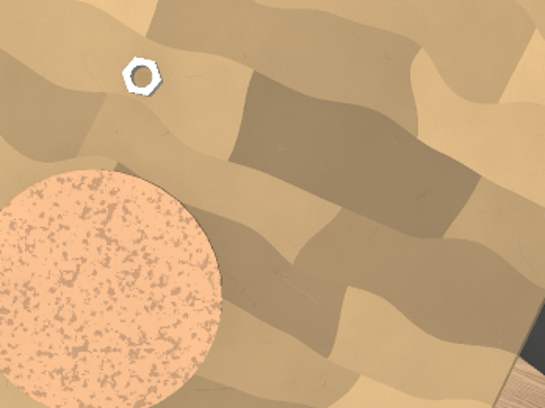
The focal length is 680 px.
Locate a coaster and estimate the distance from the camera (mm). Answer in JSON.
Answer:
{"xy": [96, 293], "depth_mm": 262}

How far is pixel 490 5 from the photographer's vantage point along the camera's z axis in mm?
262

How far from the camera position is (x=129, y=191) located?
0.852 feet

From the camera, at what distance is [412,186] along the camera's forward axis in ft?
0.87

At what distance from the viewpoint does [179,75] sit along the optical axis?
26.1 cm

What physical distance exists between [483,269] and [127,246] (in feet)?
0.46

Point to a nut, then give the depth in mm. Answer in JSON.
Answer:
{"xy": [133, 69], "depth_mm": 256}

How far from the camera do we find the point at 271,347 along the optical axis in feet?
0.88

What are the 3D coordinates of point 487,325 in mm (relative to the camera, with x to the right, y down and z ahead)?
(85, 48, 269)

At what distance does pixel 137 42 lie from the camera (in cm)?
26.0

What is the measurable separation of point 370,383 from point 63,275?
0.421ft

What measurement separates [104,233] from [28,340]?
52mm

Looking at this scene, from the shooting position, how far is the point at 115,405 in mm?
265

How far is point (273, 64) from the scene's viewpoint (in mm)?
262

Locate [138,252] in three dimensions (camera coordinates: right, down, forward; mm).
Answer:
(-52, 19, 261)

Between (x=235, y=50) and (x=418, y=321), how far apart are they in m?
0.13
